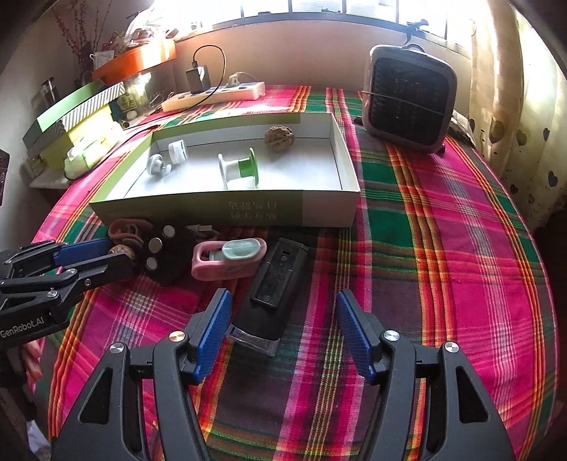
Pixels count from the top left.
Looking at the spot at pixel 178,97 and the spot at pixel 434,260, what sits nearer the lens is the spot at pixel 434,260.
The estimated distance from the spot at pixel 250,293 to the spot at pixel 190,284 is 5.3cm.
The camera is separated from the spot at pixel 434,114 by 17.3cm.
